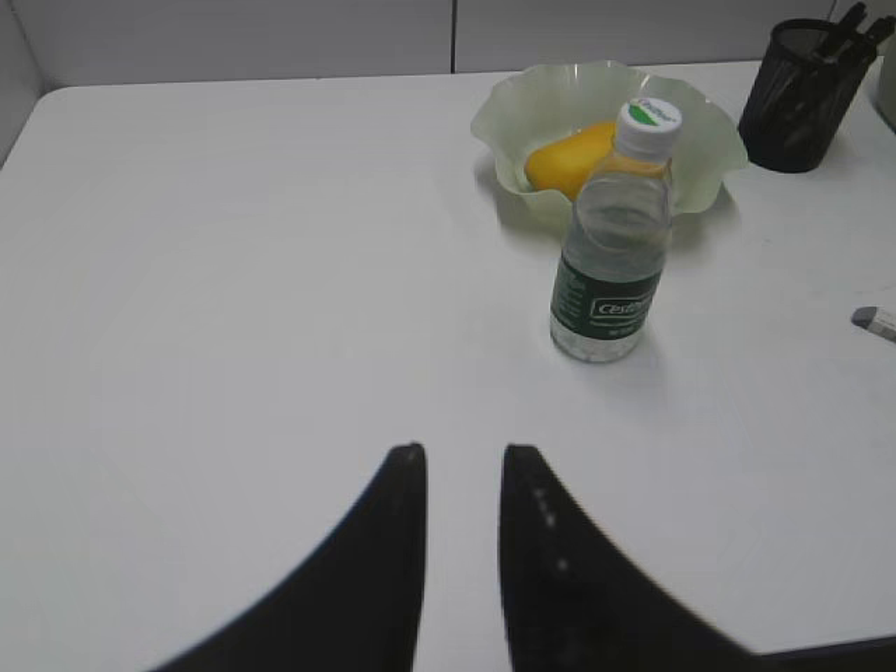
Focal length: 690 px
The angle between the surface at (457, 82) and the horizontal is 0°.
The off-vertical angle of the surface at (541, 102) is 33°.
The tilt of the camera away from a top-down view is 41°.
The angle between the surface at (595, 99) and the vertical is 35°.
